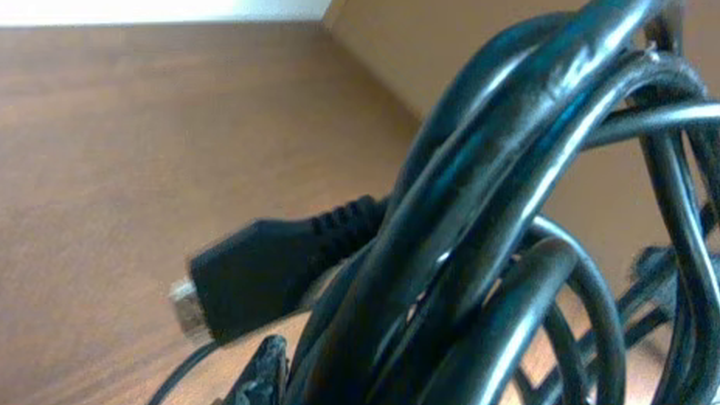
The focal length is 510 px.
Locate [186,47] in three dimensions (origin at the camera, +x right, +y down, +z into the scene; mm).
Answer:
(-235, -211, 665)

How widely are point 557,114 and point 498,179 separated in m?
0.014

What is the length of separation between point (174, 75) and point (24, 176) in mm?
247

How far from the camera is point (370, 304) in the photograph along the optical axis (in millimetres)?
70

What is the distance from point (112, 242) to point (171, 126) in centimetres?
17.7

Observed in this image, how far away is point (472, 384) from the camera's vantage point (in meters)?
0.063

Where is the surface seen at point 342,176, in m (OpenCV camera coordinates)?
(-0.024, -0.035, 0.654)

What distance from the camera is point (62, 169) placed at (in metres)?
0.439

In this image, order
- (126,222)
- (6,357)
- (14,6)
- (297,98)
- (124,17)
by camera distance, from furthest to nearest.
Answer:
(297,98), (124,17), (14,6), (126,222), (6,357)

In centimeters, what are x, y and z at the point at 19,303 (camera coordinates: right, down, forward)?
(-24.4, 7.2, 34.8)

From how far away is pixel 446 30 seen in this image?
0.833 metres

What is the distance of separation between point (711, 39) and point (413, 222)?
752mm

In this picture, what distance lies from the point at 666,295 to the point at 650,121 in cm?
11.9

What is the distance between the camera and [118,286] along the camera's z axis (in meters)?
0.397

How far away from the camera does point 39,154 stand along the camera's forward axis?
0.437m

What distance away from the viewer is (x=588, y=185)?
783 mm

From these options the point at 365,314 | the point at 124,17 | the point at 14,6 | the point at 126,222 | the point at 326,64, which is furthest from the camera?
the point at 326,64

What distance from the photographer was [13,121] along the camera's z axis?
44.4cm

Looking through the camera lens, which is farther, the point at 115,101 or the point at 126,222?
the point at 115,101

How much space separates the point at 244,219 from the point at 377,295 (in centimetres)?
46.2

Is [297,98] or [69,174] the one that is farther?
[297,98]

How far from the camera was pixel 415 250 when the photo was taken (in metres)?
0.071

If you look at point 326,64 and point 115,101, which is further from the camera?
point 326,64
